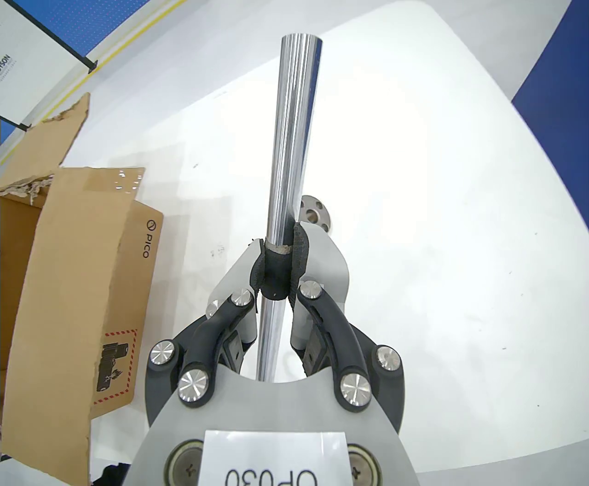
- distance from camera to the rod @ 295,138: 0.10 m
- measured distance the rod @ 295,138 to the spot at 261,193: 0.23 m
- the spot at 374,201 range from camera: 0.26 m
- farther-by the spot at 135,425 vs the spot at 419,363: 0.11 m
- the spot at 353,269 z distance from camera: 0.25 m
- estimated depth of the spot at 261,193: 0.33 m
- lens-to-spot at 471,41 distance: 0.84 m
